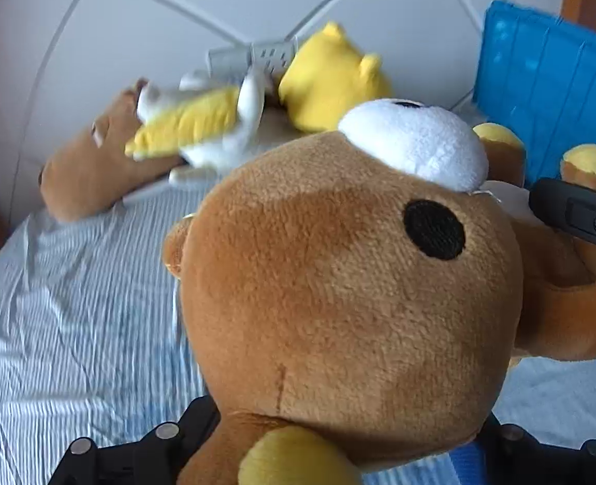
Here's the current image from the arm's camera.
Prompt: How distant is the brown bear plush @ (338, 298) from the spot at (493, 289) (m)?
Response: 0.035

Prompt: distance from camera to the brown bear plush @ (338, 298) (m)?
Response: 0.061

Prompt: I'd like the distance from the camera to the spot at (382, 206). Use m.
Response: 0.066

Prompt: How far apart, point to point, are the spot at (385, 438) and the spot at (375, 286) (m)?
Response: 0.034

Prompt: What depth would a depth sensor at the camera report for the spot at (375, 286) (m)?
Response: 0.061

Prompt: If I'm looking through this camera, how far away is the spot at (385, 438) (m)?
Response: 0.057

